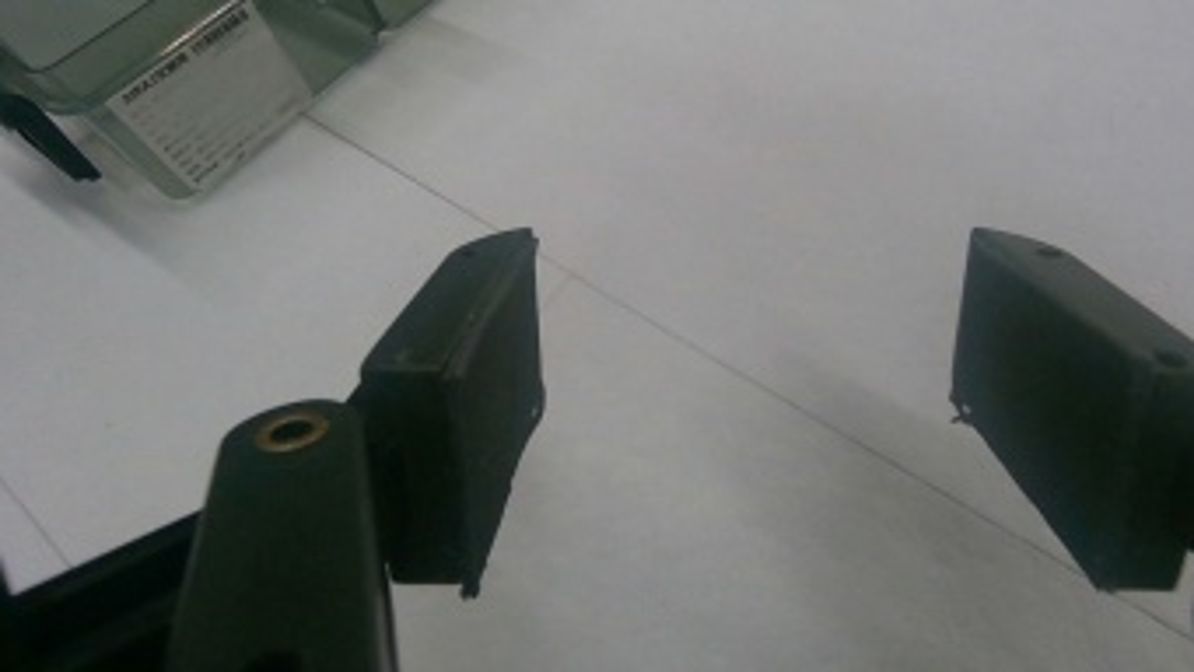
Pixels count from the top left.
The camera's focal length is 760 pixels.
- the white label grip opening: 33 millimetres
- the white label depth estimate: 159 millimetres
